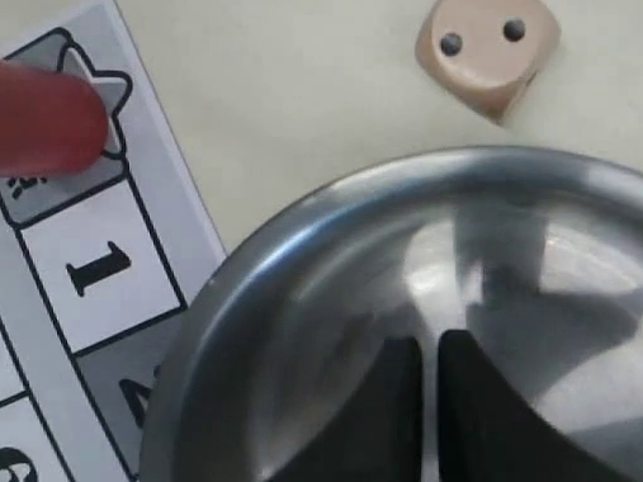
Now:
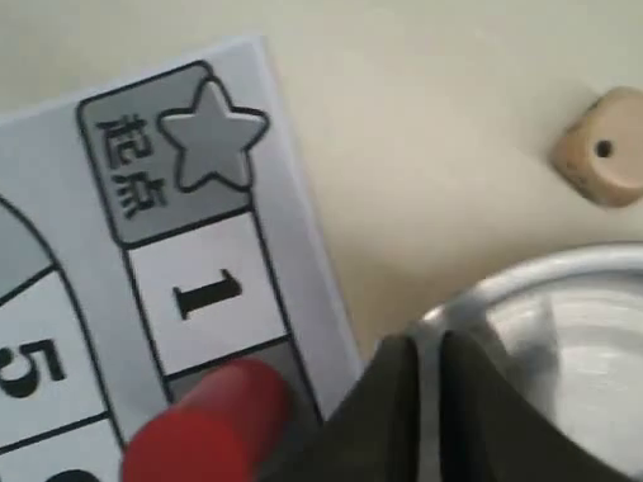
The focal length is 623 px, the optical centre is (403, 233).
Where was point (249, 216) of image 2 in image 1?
[126, 184]
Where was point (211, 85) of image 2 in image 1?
[71, 52]
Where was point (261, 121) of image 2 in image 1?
[124, 82]
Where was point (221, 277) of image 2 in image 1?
[109, 250]
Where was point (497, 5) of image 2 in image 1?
out of view
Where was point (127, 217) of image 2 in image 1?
[14, 197]
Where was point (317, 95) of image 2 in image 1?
[175, 46]
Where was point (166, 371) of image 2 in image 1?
[72, 348]
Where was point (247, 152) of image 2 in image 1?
[115, 117]
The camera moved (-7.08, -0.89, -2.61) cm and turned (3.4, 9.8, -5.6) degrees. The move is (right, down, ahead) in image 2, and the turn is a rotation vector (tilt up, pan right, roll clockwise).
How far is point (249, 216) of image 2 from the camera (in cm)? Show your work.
Same point in image 1: (126, 184)
Lens distortion: small
Corrected for the turn = (126, 184) rotated by (-3.4, -9.8, 5.6) degrees = (-7, 183)
Shift in x = -7 − 249 = -256 px
Pixels from centre = -7 − 403 = -410 px
Depth = (focal length × move right − pixels from centre × move ahead) / shift = (623 × (-7.08) − (-410) × (-2.61)) / (-256) = (-4410.84 − 1070.1) / (-256) = -5480.94 / (-256) = 21.4 cm
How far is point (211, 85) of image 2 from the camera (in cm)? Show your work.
Same point in image 1: (71, 52)
Lens distortion: small
Corrected for the turn = (71, 52) rotated by (-3.4, -9.8, 5.6) degrees = (-53, 34)
Shift in x = -53 − 211 = -264 px
Pixels from centre = -53 − 403 = -456 px
Depth = (focal length × move right − pixels from centre × move ahead) / shift = (623 × (-7.08) − (-456) × (-2.61)) / (-264) = (-4410.84 − 1190.16) / (-264) = -5601 / (-264) = 21.2 cm
